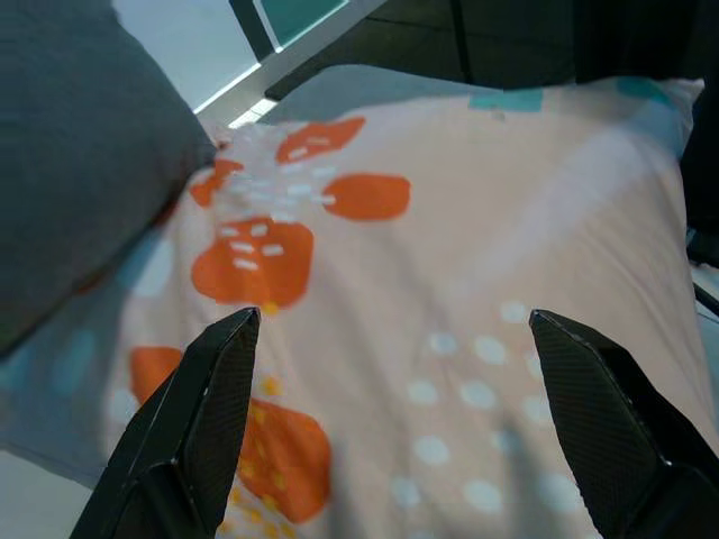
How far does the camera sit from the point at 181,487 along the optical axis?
6.9 cm

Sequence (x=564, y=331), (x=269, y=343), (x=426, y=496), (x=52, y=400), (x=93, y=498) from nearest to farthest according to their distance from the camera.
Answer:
(x=93, y=498)
(x=564, y=331)
(x=426, y=496)
(x=269, y=343)
(x=52, y=400)

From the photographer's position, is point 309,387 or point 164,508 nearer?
point 164,508

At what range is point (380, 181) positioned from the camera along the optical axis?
10.38 inches

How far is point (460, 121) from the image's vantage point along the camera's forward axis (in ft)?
0.97

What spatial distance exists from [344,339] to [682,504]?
15.1cm

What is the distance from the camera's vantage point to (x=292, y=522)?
196 mm

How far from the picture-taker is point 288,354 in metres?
0.22

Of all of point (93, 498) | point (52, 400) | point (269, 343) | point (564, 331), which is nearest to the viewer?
point (93, 498)

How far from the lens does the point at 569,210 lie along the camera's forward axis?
0.23 metres

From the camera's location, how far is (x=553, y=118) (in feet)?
0.93

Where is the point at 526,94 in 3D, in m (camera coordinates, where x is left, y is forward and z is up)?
(-0.114, 0.308, 0.114)

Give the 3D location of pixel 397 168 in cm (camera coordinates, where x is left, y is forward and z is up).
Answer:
(-2.3, 26.8, 5.5)

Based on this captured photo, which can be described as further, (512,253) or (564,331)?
(512,253)

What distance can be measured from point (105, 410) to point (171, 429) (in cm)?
22.9

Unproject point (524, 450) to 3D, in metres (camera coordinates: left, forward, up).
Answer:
(-0.061, 0.167, -0.070)

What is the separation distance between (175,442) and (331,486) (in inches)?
5.34

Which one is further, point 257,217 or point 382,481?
point 257,217

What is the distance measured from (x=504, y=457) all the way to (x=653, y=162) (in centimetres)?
20.1

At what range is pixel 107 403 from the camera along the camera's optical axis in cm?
26.1

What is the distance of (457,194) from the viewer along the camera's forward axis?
24.3 centimetres

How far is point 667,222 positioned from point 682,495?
218 millimetres

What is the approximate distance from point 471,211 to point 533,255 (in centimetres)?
4.1
